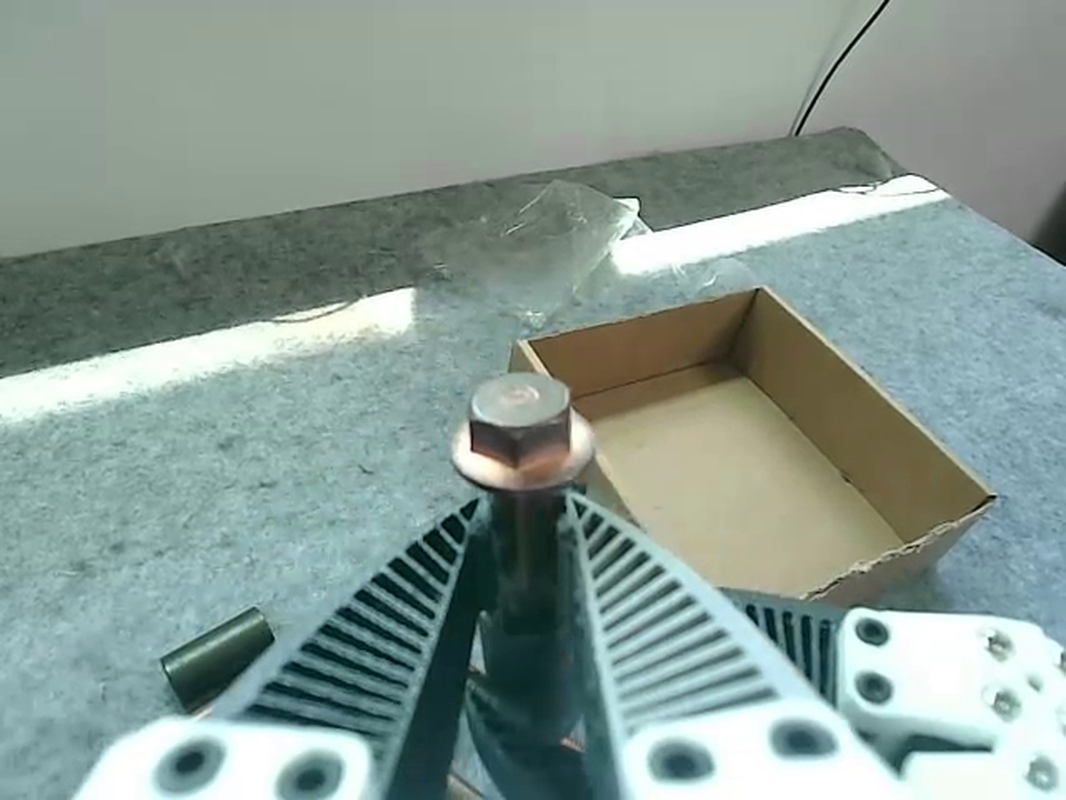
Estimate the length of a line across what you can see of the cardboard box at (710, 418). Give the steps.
Real size ≈ 16.6 cm
Endpoints: (608, 325), (891, 583)
Size in the image = sqrt((891 - 608)^2 + (583 - 325)^2) = 383 px
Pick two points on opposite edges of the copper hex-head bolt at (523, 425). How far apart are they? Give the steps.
Real size ≈ 1.8 cm
Endpoints: (523, 374), (523, 489)
Size in the image = 489 - 374 = 115 px
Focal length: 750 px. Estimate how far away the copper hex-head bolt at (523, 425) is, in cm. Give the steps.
Depth = focal length * real size / size in the image = 750 * 1.8 / 115 = 11.7 cm
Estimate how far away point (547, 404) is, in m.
0.112
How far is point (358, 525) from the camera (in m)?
0.315
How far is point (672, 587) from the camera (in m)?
0.100
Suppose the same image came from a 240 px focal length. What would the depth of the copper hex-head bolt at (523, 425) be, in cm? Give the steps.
Depth = focal length * real size / size in the image = 240 * 1.8 / 115 = 3.8 cm
